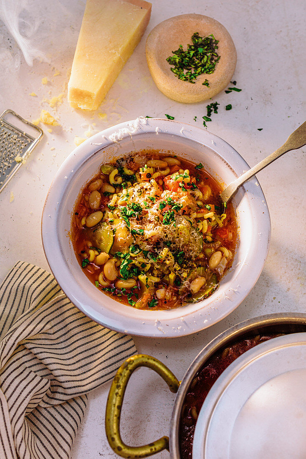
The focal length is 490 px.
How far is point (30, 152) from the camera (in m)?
0.52
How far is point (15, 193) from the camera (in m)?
0.52
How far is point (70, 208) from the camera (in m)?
0.46
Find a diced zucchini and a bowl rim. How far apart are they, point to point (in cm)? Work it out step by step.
Diced zucchini: at (101, 237), depth ≈ 46.2 cm
Bowl rim: at (151, 321), depth ≈ 42.9 cm
Difference in the image plane ≈ 8.8 cm
Depth difference = 46.2 − 42.9 = 3.3 cm
Total distance = √(difference in the image plane² + depth difference²) = √(8.8² + 3.3²) = 9.4 cm
